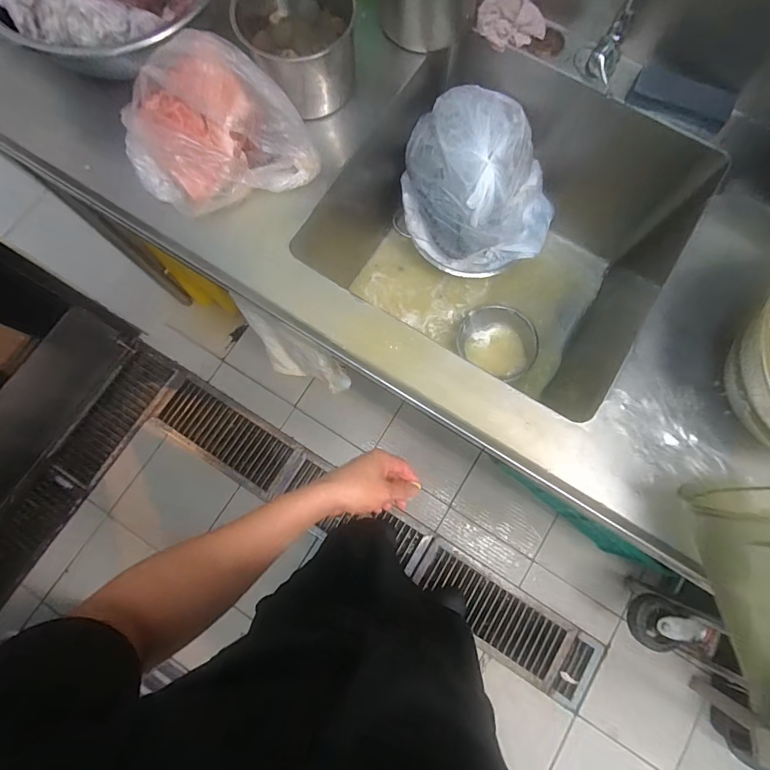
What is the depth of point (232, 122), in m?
0.540
